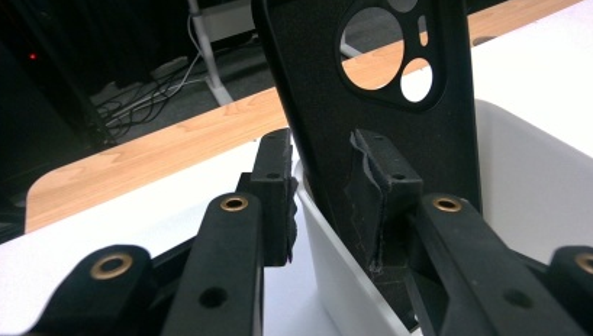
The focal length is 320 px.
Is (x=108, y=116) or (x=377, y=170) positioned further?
(x=108, y=116)

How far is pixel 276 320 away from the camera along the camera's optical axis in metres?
0.174

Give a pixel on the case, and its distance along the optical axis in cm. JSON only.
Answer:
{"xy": [431, 151], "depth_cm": 14.0}

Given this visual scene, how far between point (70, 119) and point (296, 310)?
52.56 inches

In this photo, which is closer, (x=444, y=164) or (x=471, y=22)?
(x=444, y=164)

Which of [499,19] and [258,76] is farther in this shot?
[258,76]

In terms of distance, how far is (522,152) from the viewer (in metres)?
0.119

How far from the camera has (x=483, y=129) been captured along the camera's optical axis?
0.448 feet

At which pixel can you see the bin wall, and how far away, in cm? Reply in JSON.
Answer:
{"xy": [534, 187], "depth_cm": 11.9}

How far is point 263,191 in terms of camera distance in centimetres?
8.3

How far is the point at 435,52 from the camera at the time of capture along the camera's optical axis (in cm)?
12.9

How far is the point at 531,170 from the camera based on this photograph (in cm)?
11.8

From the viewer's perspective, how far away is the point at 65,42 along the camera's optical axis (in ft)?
4.952

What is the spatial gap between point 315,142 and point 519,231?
9.9 centimetres

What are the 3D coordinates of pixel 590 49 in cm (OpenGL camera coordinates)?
(32.9, 13.2, -34.7)

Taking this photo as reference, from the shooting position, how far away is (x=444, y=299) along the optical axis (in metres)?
0.070

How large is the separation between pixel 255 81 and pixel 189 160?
145.7 cm

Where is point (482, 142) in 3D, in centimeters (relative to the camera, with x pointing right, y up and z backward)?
(8.4, 1.1, -14.0)

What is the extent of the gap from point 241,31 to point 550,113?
154.4 centimetres
